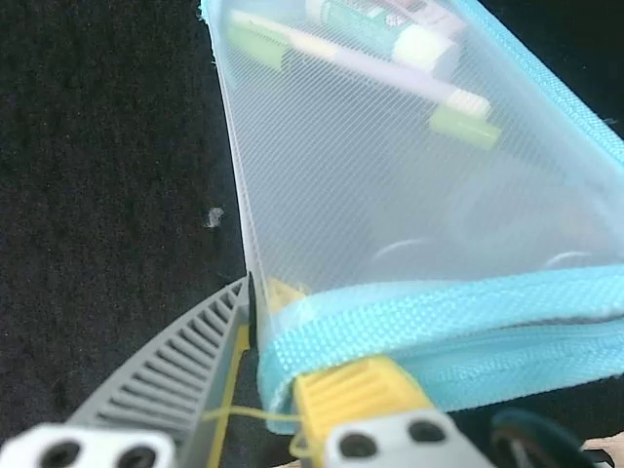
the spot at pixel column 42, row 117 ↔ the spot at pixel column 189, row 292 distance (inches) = 5.7
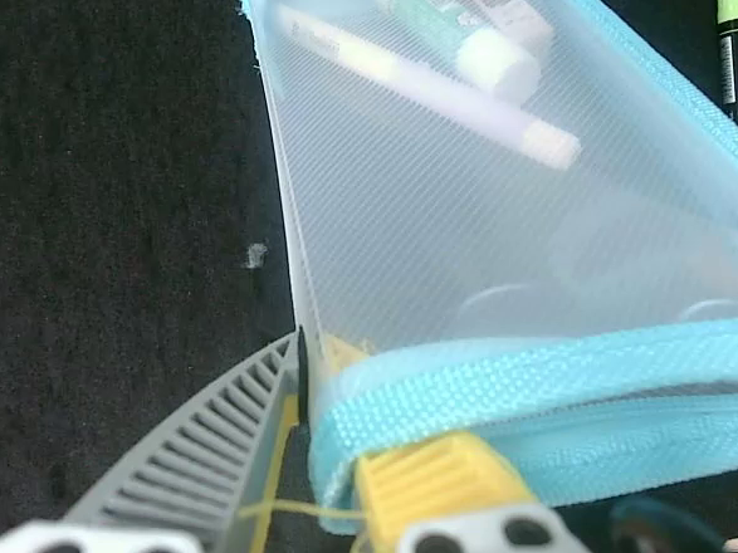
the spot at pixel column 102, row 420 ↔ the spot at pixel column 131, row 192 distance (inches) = 4.5
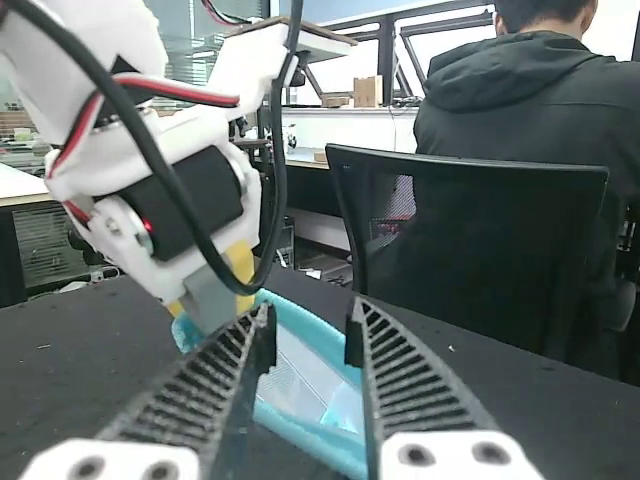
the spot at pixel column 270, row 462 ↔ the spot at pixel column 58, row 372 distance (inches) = 8.5
